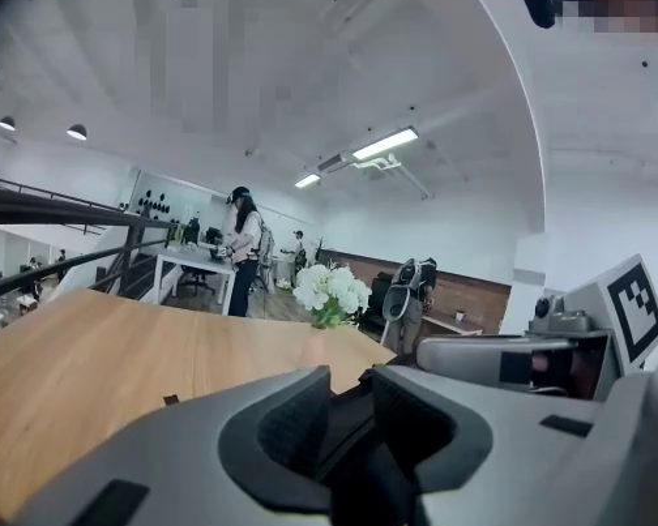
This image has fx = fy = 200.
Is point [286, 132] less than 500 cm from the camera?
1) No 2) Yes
2) Yes

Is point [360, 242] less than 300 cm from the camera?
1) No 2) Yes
1) No

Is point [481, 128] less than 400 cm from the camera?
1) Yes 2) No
1) Yes

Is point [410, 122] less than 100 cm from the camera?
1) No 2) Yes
1) No

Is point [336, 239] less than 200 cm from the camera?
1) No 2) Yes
1) No

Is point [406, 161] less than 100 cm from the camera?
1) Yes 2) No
2) No

